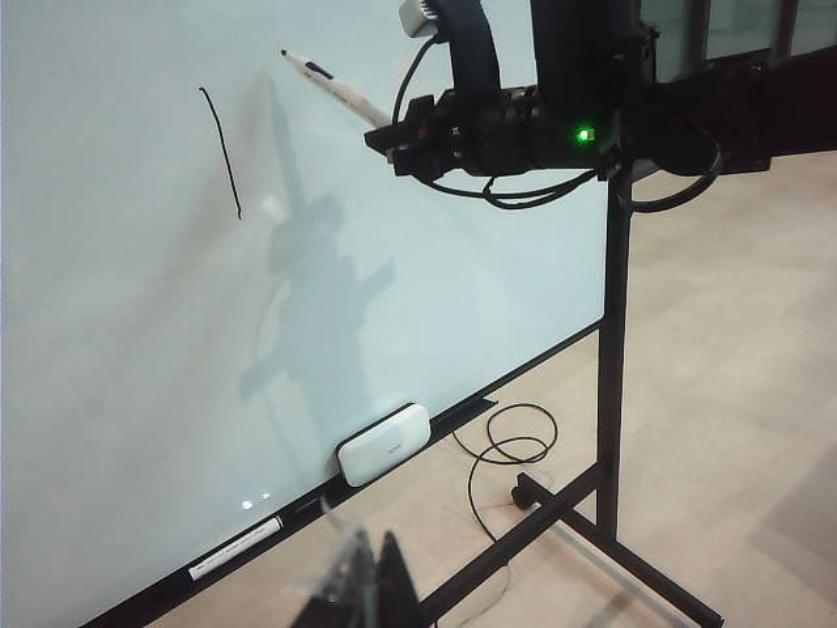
Q1. The green light, left or right of the fingertips, and how much?
A. 10.2cm to the left
B. 10.2cm to the right
A1. B

Q2. Quick one: depth of the green light?
A. 37.6cm
B. 53.1cm
C. 75.2cm
A2. A

